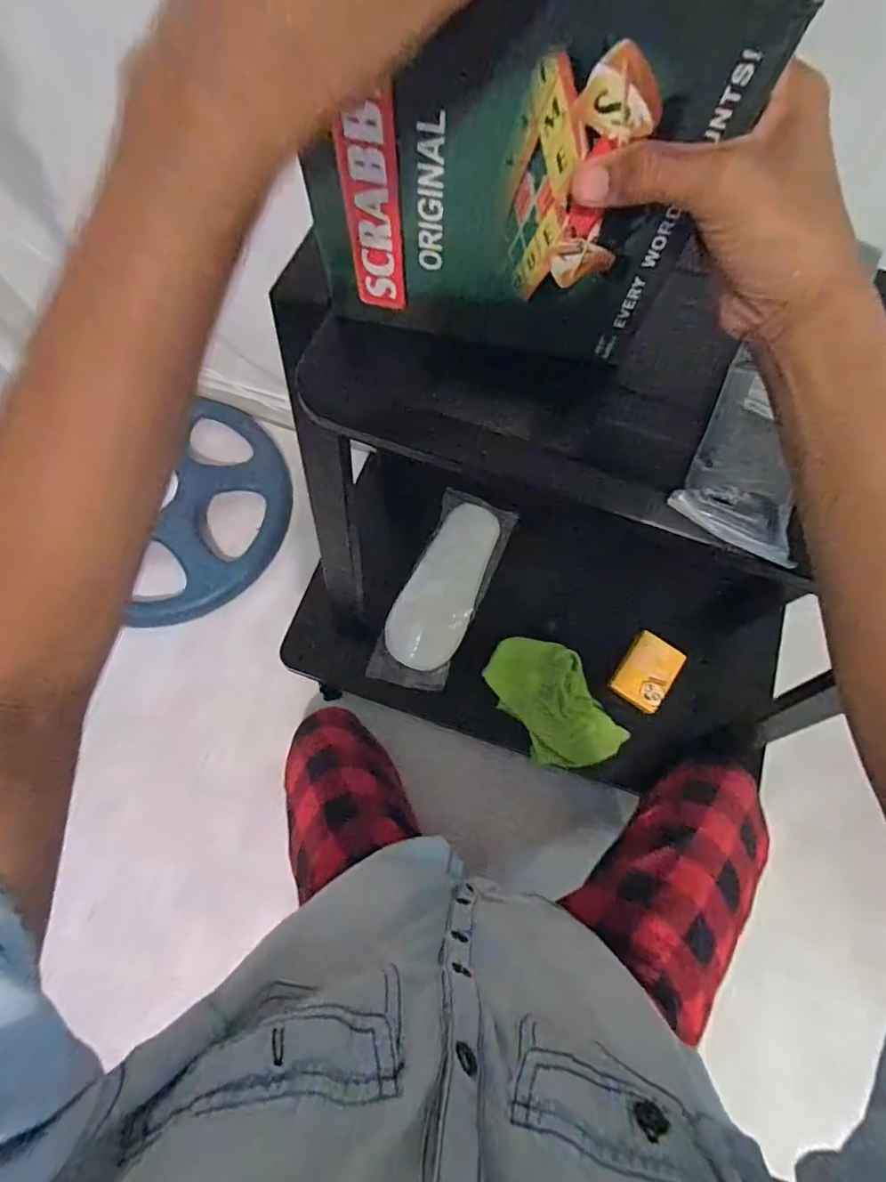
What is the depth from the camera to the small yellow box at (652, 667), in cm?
73.3
